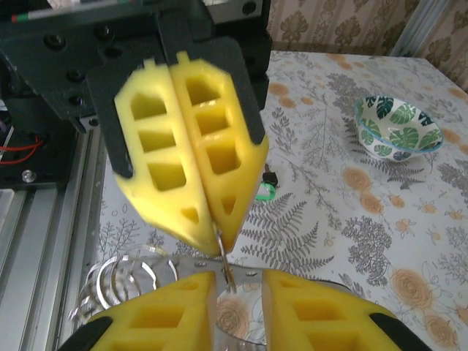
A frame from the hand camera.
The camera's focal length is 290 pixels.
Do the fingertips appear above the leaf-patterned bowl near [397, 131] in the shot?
No.

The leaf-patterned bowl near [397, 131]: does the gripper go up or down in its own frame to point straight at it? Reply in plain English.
To aim directly at the leaf-patterned bowl near [397, 131], the end effector must shift, in its own frame, down.

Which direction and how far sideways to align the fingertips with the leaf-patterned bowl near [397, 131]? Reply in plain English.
Compared with the fingertips, the leaf-patterned bowl sits off to the side by 25.2 centimetres to the right.

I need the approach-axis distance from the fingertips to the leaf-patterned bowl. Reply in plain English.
Ignoring sideways offset, the leaf-patterned bowl is ahead of the fingertips along the gripper's pointing direction by 35.6 centimetres.

